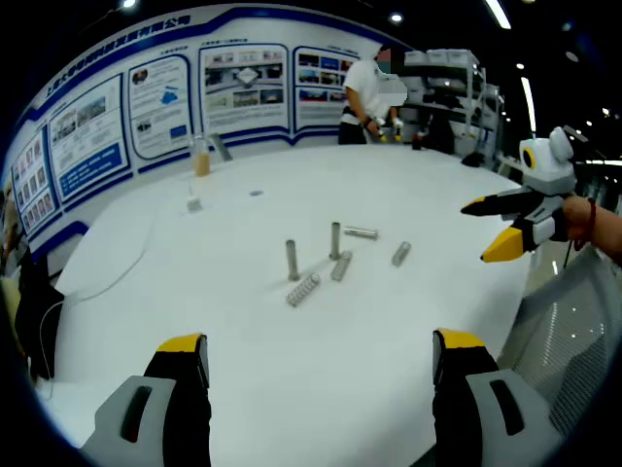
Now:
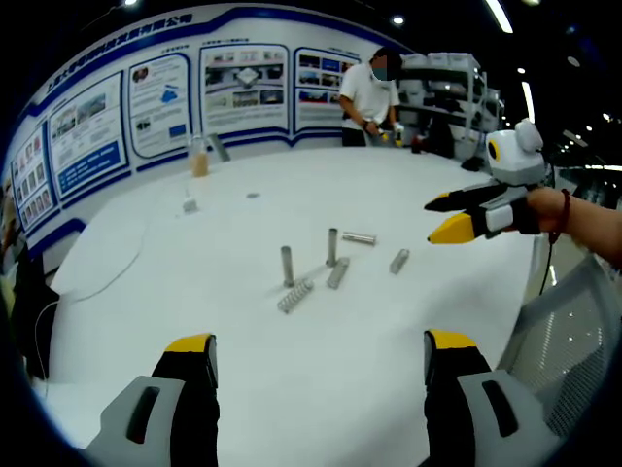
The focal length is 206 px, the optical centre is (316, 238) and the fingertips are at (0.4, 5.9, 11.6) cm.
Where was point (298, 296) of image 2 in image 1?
[305, 291]
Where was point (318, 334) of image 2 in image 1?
[324, 326]
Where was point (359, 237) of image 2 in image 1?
[361, 232]
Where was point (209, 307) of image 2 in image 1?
[213, 304]
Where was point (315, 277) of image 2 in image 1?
[320, 271]
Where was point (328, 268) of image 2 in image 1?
[331, 261]
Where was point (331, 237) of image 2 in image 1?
[334, 231]
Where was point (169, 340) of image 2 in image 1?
[162, 339]
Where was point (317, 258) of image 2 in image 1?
[321, 252]
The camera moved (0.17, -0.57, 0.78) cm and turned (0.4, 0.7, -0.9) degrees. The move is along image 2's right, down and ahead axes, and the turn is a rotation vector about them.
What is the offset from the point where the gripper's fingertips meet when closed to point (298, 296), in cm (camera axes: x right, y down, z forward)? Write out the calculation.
In image 1: (305, 291)
Lens distortion: small
With the camera's turn undone = (305, 291) rotated by (-0.4, -0.7, 0.9) degrees = (302, 292)
Disparity in x = 302 - 298 = 4 px, too small to triangulate
Estimated depth ~ 24.6 cm
Right of the camera ~ -2.2 cm
Down from the camera ~ 7.1 cm
Offset = (right, down, depth) - fingertips = (-2.2, 7.1, 24.6) - (0.4, 5.9, 11.6) = (-2.6, 1.2, 13.0) cm
If I closed now, would that point be between the fingertips? no
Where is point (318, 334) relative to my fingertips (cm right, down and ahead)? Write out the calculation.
In image 1: (324, 326)
Lens distortion: small
With the camera's turn undone = (324, 326) rotated by (-0.4, -0.7, 0.9) degrees = (320, 328)
Disparity in y = 328 - 334 = -6 px, too small to triangulate
Estimated depth ~ 20.4 cm
Right of the camera ~ 0.2 cm
Down from the camera ~ 10.2 cm
Offset = (right, down, depth) - fingertips = (0.2, 10.2, 20.4) - (0.4, 5.9, 11.6) = (-0.2, 4.3, 8.8) cm
If I closed now, would that point be between the fingertips? no
